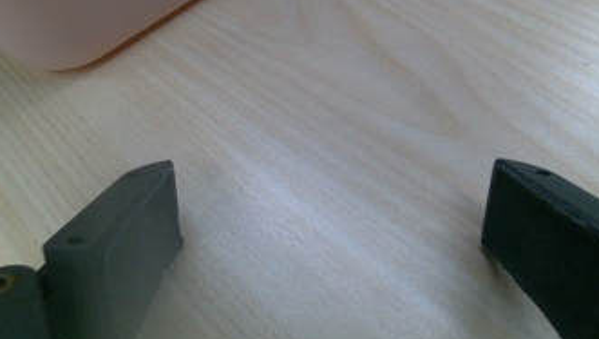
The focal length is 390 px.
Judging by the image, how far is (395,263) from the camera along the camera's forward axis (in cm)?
10.0

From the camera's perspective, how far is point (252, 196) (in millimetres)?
109

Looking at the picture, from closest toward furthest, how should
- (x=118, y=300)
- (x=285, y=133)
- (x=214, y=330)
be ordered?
(x=118, y=300)
(x=214, y=330)
(x=285, y=133)

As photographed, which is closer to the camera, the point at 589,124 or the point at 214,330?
the point at 214,330

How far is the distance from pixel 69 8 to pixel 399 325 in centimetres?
12.5

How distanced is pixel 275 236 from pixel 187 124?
0.150ft

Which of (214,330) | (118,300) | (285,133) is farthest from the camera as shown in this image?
(285,133)

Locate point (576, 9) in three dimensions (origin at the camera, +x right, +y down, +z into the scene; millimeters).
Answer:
(101, -58, 142)

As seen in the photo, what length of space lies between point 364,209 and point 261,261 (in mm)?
31

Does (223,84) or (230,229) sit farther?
(223,84)

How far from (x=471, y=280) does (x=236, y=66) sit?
95mm

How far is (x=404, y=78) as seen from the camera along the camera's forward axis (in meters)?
0.128

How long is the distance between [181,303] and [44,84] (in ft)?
0.293

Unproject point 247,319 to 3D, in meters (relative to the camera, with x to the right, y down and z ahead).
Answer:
(-0.013, 0.036, 0.094)

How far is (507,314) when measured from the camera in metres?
0.095

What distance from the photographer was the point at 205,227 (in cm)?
10.5

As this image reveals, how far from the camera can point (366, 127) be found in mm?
119

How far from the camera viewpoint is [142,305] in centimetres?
7.5

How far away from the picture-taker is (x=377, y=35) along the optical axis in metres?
0.137

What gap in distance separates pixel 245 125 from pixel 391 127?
0.044m

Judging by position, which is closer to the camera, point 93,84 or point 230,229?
point 230,229

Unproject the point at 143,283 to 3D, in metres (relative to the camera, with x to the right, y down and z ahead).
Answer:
(-0.030, 0.022, 0.076)

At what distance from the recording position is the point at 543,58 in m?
0.131
